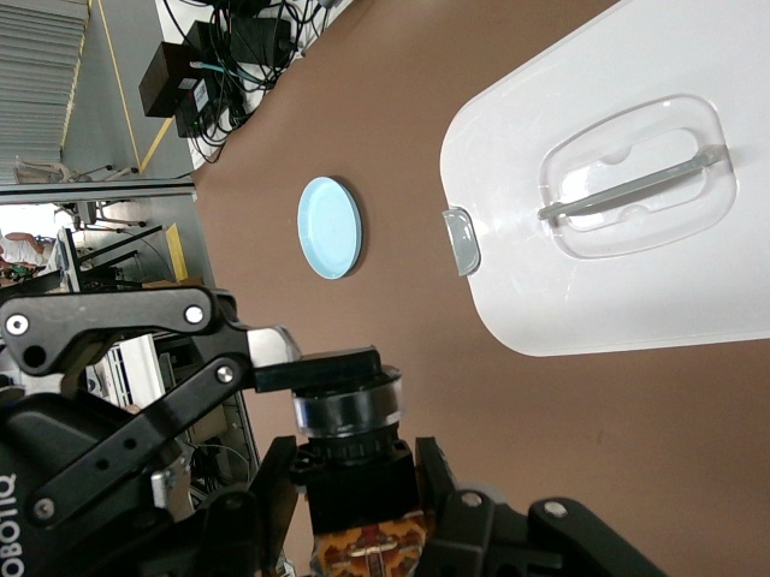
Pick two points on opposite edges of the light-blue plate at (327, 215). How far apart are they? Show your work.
Real size ≈ 18.2 cm
Opposite edges: (329, 178), (329, 278)
Size in pixels = 278 - 178 = 100 px
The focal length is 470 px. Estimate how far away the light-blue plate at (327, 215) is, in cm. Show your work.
Distance from the camera = focal length × real size / size in pixels = 470 × 18.2 / 100 = 85.5 cm
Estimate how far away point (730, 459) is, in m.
0.441
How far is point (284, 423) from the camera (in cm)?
115.3
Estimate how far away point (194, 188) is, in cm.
132.6
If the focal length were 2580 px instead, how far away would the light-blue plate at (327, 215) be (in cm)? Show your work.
Distance from the camera = focal length × real size / size in pixels = 2580 × 18.2 / 100 = 469.6 cm
